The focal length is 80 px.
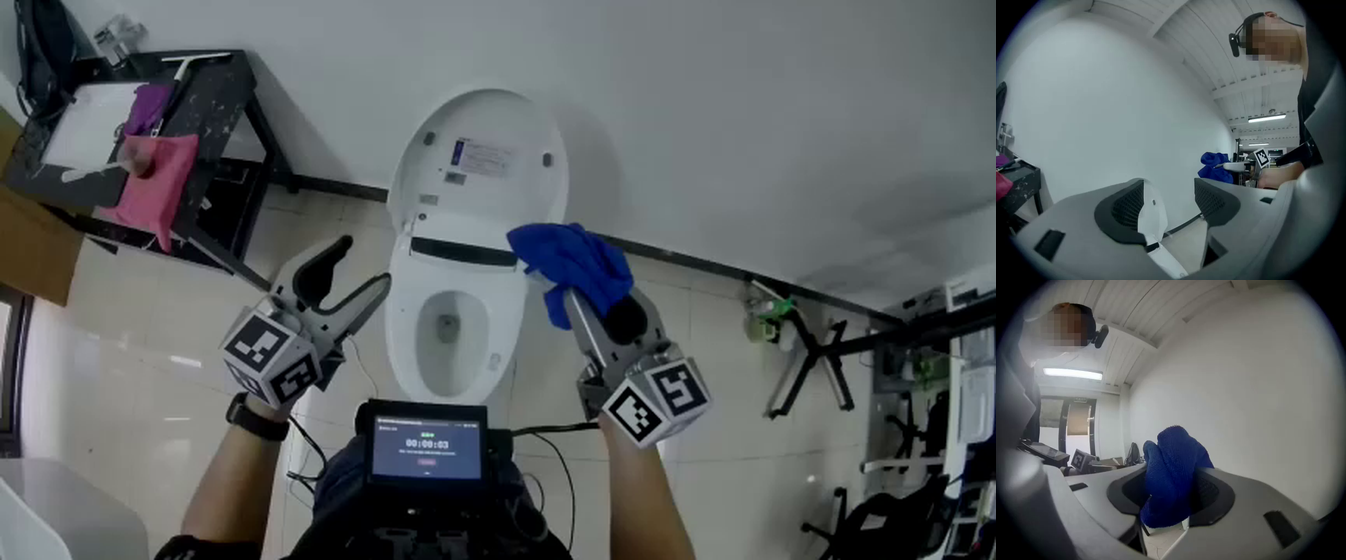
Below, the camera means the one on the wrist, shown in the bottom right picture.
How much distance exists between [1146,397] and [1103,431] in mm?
1272

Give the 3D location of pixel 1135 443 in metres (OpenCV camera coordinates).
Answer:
(-0.667, 0.438, 1.439)

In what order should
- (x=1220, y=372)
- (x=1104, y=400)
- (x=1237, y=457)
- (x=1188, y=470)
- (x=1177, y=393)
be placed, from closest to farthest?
(x=1188, y=470)
(x=1237, y=457)
(x=1220, y=372)
(x=1177, y=393)
(x=1104, y=400)

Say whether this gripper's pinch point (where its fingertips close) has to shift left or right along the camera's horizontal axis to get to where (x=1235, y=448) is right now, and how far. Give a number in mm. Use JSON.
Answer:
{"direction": "right", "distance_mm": 411}

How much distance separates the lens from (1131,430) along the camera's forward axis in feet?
5.201

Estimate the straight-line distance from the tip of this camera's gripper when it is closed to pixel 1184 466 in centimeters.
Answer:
3.6

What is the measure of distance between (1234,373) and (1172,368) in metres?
0.684

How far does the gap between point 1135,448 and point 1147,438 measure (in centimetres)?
44.9

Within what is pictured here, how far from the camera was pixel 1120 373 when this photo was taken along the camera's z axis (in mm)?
1552

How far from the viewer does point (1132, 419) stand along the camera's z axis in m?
1.587

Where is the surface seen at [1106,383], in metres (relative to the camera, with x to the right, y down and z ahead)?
(-1.632, -0.899, 1.673)

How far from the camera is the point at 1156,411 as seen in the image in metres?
1.049

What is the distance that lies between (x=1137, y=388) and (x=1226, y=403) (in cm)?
154.7

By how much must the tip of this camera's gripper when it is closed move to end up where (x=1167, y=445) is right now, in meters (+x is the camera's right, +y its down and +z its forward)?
(0.003, -0.027, -0.023)

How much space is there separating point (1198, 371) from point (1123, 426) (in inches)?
64.95

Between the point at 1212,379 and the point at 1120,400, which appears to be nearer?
the point at 1212,379

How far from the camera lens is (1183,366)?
78.8cm

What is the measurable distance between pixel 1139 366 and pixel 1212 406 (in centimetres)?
174.3

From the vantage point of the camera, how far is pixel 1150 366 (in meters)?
1.287

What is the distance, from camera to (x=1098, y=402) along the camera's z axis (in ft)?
5.056

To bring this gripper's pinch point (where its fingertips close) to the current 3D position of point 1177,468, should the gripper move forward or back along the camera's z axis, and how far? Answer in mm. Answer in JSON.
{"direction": "back", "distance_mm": 32}

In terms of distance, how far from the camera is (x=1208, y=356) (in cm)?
60.2

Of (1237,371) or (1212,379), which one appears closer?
(1237,371)

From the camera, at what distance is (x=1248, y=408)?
1.302 feet

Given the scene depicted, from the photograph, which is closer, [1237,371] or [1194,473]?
[1194,473]

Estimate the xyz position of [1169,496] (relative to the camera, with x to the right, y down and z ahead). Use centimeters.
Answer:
(-0.2, 7.8, 6.6)

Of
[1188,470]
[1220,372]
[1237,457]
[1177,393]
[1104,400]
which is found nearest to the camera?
[1188,470]
